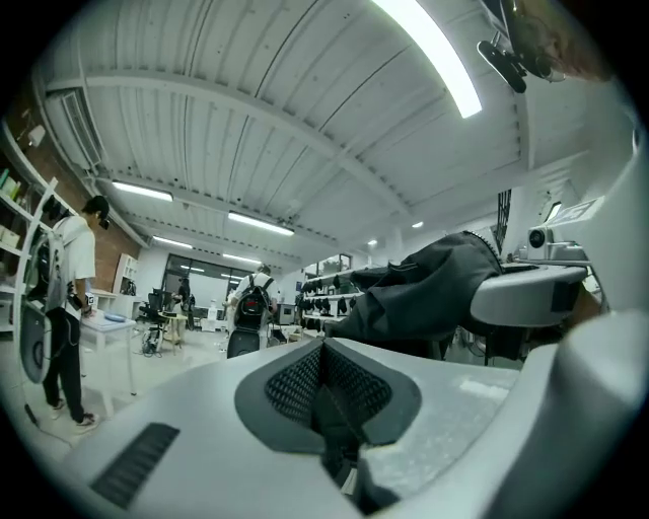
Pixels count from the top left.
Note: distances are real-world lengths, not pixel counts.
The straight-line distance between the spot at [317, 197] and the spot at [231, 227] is 246 centimeters.
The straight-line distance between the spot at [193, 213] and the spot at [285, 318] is 325 centimeters.
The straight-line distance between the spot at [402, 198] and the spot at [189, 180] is 362 centimeters.
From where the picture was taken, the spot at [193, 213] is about 280 centimeters away.
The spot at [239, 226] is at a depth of 344 centimeters.
